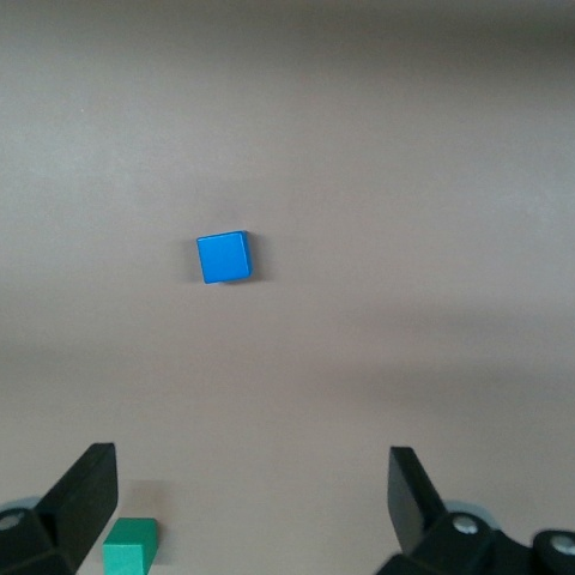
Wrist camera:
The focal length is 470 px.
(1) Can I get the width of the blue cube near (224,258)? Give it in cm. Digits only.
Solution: 5.7
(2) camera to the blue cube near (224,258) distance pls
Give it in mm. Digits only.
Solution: 493
